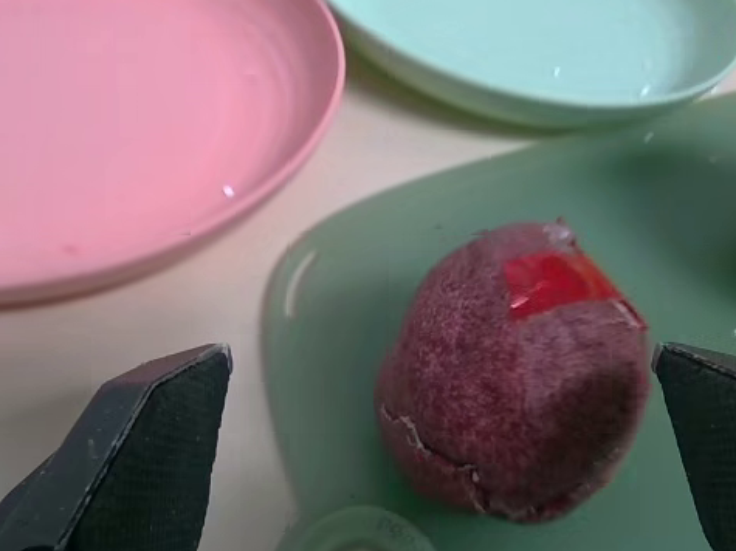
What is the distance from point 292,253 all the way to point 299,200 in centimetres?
2.2

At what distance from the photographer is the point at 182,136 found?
0.656 ft

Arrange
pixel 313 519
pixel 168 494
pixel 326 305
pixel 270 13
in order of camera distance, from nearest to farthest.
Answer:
pixel 168 494 < pixel 313 519 < pixel 326 305 < pixel 270 13

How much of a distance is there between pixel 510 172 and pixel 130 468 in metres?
0.171

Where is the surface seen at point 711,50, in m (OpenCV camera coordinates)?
(0.144, -0.095, 0.255)

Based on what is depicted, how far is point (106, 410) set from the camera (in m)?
0.072

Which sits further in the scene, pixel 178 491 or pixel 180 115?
pixel 180 115

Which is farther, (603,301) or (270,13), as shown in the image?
(270,13)

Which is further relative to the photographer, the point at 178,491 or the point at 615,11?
the point at 615,11

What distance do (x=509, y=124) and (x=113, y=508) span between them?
0.199 meters

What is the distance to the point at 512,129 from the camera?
0.742 ft

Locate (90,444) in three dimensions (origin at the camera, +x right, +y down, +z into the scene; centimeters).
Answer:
(-3.0, 1.9, 6.7)

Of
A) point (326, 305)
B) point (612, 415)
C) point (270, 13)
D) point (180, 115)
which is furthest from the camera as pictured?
point (270, 13)

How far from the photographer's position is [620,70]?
0.831ft

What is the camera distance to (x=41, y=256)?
165mm

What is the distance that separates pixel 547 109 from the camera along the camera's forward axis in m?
0.209

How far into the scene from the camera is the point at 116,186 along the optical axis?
184 mm

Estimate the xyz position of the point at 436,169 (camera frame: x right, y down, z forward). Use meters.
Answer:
(0.023, -0.036, 0.208)

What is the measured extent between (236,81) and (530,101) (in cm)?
10.2

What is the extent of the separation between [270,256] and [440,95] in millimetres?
89

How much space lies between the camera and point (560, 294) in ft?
0.359

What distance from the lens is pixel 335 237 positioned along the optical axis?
0.183 metres

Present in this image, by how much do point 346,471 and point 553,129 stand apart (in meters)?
0.149
